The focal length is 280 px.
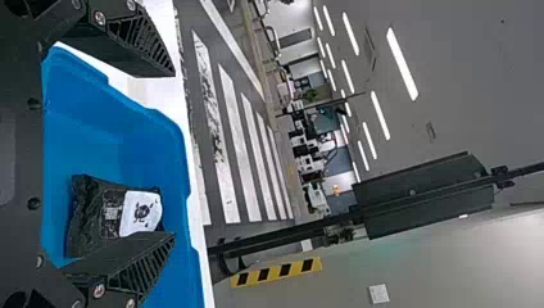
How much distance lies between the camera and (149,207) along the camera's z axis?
14.94 inches

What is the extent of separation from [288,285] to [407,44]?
3.759 m

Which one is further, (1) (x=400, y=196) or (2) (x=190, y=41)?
(2) (x=190, y=41)

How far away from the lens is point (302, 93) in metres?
7.688

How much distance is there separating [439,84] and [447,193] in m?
2.605

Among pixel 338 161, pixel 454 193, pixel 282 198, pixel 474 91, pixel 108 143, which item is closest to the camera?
pixel 108 143

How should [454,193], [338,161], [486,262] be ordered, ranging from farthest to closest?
[338,161], [486,262], [454,193]

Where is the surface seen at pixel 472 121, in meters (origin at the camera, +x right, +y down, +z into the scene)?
(2.154, -0.345, 3.029)

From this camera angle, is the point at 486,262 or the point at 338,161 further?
the point at 338,161

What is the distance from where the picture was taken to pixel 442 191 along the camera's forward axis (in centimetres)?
149.4

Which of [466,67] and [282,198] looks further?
[282,198]

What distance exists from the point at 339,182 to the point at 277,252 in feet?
14.165

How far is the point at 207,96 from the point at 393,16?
326.2 centimetres

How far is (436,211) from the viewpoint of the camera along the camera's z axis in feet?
5.180

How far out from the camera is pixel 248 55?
6902 millimetres

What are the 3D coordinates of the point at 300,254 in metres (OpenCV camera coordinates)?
(0.229, 0.952, 2.594)

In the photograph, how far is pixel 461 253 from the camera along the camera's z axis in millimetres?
2045

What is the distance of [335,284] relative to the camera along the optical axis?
220.1 centimetres

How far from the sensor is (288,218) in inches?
228.51

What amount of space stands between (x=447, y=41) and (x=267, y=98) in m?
4.650

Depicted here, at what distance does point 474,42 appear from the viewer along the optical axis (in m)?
2.661

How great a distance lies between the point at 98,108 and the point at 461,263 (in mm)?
2473

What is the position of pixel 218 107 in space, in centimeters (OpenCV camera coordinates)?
(-70.6, -56.0, 342.3)
